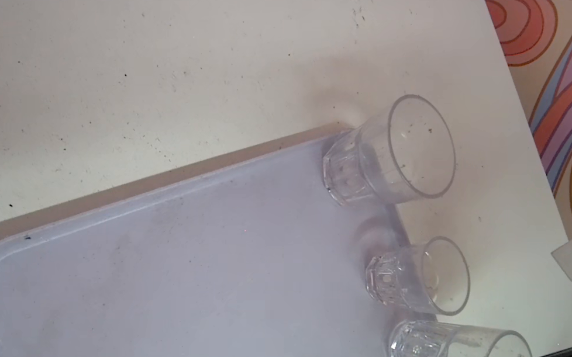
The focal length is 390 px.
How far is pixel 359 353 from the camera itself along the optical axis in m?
0.37

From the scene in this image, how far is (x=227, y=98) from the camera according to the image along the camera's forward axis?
35.4cm

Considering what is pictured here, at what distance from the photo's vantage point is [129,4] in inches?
12.58

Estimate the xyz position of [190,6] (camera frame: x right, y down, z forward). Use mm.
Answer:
(-87, -142, 355)

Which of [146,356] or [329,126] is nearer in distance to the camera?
[146,356]

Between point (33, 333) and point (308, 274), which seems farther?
point (308, 274)

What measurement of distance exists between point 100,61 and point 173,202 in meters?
0.12

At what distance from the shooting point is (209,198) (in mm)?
317

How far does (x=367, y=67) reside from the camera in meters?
0.48

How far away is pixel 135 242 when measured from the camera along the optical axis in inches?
10.70

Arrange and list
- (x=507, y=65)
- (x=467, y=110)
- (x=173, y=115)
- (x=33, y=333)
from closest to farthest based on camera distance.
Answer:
(x=33, y=333)
(x=173, y=115)
(x=467, y=110)
(x=507, y=65)

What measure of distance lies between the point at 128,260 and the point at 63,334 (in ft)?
0.20

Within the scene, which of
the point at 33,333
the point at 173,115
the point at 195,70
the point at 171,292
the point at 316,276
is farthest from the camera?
the point at 316,276

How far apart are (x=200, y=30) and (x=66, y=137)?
15.3 cm

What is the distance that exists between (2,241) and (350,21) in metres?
0.41

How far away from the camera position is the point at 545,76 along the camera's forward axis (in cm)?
70.7

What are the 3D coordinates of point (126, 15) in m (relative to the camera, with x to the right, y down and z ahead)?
(-0.131, -0.123, 0.315)

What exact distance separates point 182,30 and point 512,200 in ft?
1.64

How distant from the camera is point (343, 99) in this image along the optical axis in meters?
0.44

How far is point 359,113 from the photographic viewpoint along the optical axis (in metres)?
0.45

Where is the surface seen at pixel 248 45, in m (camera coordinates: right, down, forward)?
(-0.039, -0.117, 0.384)

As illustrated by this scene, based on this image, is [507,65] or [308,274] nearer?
[308,274]

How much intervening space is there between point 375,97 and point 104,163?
0.32m
